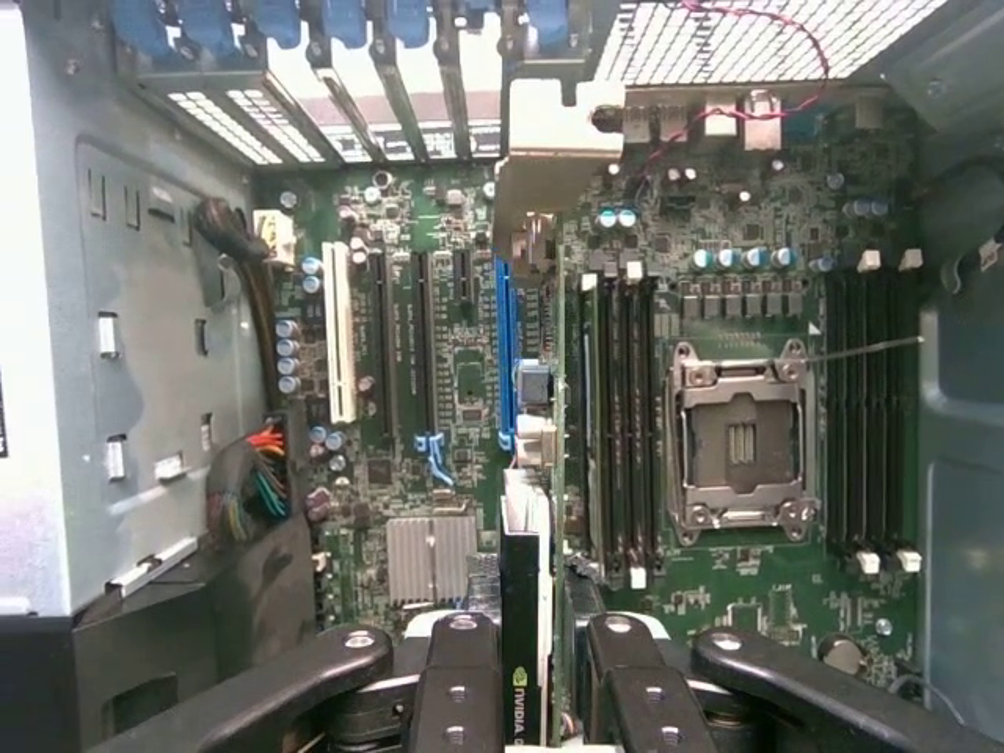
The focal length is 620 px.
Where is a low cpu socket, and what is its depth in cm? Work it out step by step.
Position in the image: (738, 419)
Opposite edges: (737, 362), (744, 528)
Size in the image = √((744 - 737)² + (528 - 362)²) = 166 px
True size ≈ 8.4 cm
Distance = focal length · true size / size in the image = 620 · 8.4 / 166 = 31.4 cm
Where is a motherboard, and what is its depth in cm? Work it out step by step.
Position in the image: (719, 322)
Opposite edges: (309, 423), (915, 394)
Size in the image = √((915 - 309)² + (423 - 394)²) = 607 px
True size ≈ 30.5 cm
Distance = focal length · true size / size in the image = 620 · 30.5 / 607 = 31.2 cm
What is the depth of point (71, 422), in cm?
17.1
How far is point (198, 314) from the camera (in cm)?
24.7
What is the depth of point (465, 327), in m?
0.307
